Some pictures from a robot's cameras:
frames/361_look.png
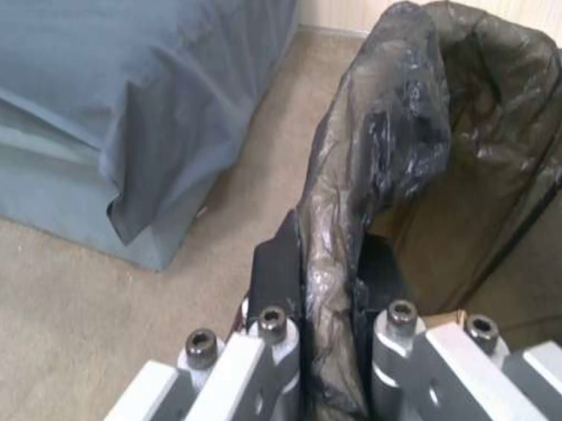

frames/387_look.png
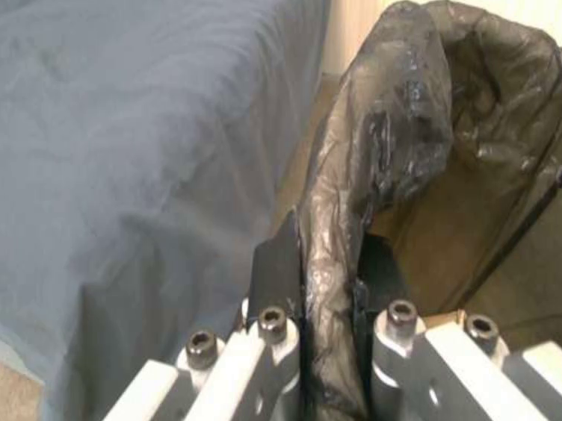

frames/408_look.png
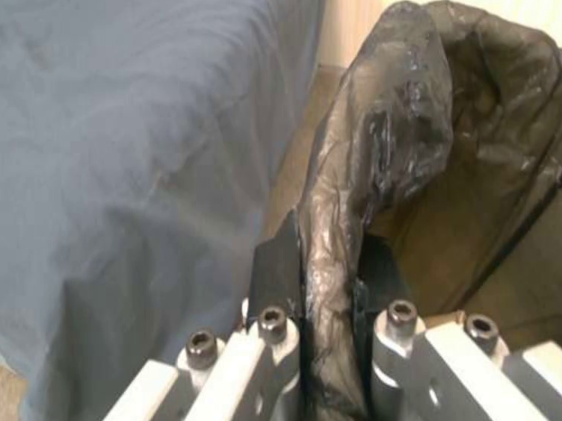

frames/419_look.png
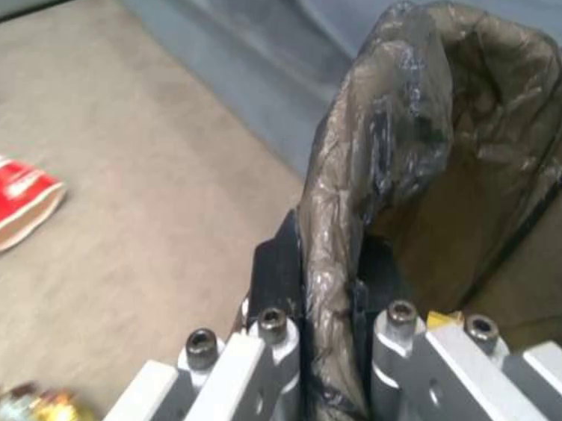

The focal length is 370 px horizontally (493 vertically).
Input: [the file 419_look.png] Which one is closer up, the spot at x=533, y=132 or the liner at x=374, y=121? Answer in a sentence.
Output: Of the spot at x=533, y=132 and the liner at x=374, y=121, the one in front from the camera's view is the liner at x=374, y=121.
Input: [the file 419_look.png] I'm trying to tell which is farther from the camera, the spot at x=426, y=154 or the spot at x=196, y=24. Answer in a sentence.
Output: Of the spot at x=426, y=154 and the spot at x=196, y=24, the more distant from the viewpoint is the spot at x=196, y=24.
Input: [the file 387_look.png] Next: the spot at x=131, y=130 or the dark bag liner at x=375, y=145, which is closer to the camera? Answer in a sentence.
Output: Of the spot at x=131, y=130 and the dark bag liner at x=375, y=145, the camera is closer to the dark bag liner at x=375, y=145.
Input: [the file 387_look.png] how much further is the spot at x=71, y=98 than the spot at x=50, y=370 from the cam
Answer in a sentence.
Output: The difference in camera distance, the spot at x=71, y=98 minus the spot at x=50, y=370, is 12.1 cm.
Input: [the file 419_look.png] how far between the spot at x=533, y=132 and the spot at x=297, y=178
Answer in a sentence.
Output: Going straight from the spot at x=533, y=132 to the spot at x=297, y=178 covers 56.2 cm.
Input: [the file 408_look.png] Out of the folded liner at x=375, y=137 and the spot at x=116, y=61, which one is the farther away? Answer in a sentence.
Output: Of the folded liner at x=375, y=137 and the spot at x=116, y=61, the camera is farther from the spot at x=116, y=61.
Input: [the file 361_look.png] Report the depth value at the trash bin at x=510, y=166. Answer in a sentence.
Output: The scene depth at the trash bin at x=510, y=166 is 19.6 cm.
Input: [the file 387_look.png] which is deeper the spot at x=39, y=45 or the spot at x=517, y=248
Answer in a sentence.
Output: For the spot at x=39, y=45 versus the spot at x=517, y=248, the deeper object is the spot at x=39, y=45.
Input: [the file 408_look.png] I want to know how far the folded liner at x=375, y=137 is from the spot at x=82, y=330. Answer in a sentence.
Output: A string stretched from the folded liner at x=375, y=137 to the spot at x=82, y=330 would measure 22.4 cm.
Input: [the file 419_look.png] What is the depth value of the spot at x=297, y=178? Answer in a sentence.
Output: The camera sees the spot at x=297, y=178 at a depth of 73.0 cm.
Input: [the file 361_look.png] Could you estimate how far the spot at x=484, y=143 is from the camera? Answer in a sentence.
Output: The distance from the camera to the spot at x=484, y=143 is 19.5 cm.
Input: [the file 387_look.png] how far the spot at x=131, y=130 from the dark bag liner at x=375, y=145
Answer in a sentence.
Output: The Euclidean distance from the spot at x=131, y=130 to the dark bag liner at x=375, y=145 measures 26.7 cm.
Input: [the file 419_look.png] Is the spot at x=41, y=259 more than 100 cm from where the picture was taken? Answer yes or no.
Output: No.
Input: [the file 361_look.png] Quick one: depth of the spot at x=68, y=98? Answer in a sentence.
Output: The spot at x=68, y=98 has a depth from the camera of 40.2 cm.
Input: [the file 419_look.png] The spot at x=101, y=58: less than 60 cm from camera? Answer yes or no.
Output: No.
